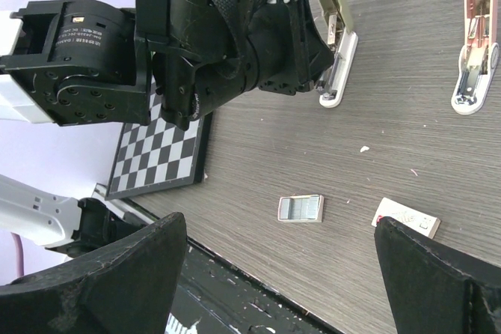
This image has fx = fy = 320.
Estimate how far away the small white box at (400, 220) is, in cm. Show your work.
Physical span ≈ 5.5 cm
Edge pixels: (377, 211), (435, 234)
Span in the image = √((435 - 377)² + (234 - 211)²) = 62 px
Depth = focal length × physical span / span in the image = 320 × 5.5 / 62 = 28.4 cm
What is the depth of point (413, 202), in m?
0.32
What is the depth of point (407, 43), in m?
0.37
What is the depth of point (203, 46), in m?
0.20
